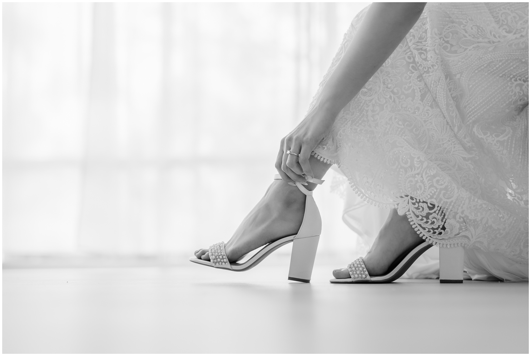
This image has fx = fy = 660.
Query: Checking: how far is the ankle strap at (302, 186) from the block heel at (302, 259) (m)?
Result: 0.122
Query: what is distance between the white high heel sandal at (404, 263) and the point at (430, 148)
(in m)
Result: 0.193
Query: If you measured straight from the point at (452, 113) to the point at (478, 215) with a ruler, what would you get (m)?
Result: 0.170
